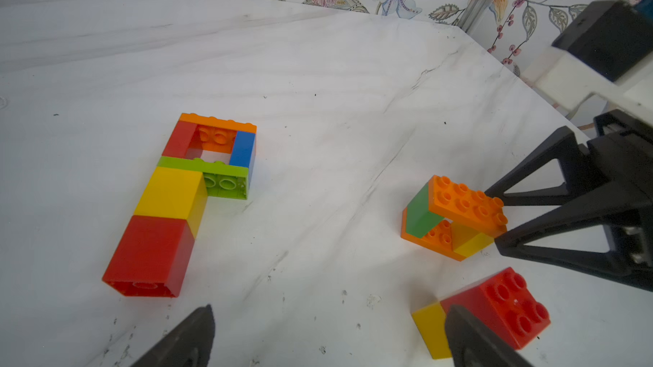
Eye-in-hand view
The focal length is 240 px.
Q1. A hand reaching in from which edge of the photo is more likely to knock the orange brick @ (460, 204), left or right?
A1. right

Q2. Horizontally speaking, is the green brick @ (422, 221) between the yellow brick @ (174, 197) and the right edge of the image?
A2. yes

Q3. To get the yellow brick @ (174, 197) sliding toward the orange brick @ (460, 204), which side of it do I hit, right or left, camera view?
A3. left

